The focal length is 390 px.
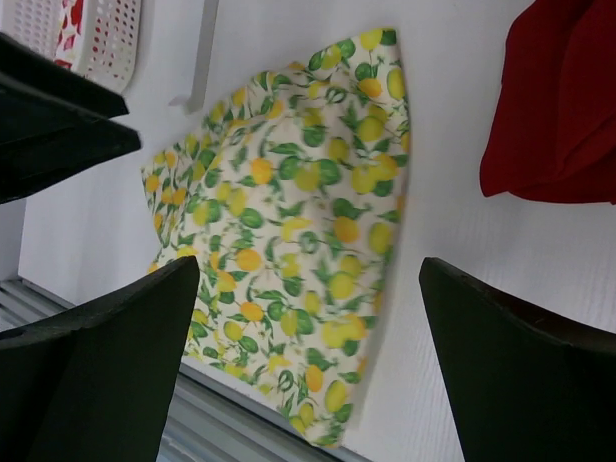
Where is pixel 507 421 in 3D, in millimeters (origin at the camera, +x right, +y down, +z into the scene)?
(45, 43, 89)

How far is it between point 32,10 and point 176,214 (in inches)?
15.83

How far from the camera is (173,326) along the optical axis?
127 millimetres

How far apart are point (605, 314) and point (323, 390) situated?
214 mm

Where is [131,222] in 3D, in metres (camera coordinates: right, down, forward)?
(-0.230, -0.014, 0.519)

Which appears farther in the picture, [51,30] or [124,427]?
[51,30]

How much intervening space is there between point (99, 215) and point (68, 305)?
163mm

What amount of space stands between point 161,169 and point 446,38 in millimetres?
341

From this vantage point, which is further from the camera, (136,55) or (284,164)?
(136,55)

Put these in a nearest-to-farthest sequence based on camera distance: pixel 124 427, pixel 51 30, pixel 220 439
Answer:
pixel 124 427
pixel 220 439
pixel 51 30

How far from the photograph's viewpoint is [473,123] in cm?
29.1

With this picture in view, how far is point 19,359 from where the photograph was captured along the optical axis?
6.4cm

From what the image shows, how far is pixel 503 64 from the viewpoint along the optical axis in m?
0.281

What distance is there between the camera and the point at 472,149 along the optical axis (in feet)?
0.957

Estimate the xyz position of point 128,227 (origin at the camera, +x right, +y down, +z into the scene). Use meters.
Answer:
(-0.235, -0.007, 0.522)

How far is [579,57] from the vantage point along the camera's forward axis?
18.6 cm

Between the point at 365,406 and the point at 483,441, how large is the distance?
0.261 meters

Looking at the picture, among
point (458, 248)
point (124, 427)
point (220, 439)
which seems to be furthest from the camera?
point (220, 439)

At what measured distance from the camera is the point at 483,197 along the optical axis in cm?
28.9

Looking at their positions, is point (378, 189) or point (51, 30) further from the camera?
point (51, 30)

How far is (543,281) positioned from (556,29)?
159mm

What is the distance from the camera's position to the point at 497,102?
283 millimetres

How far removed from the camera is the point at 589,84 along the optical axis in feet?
0.611
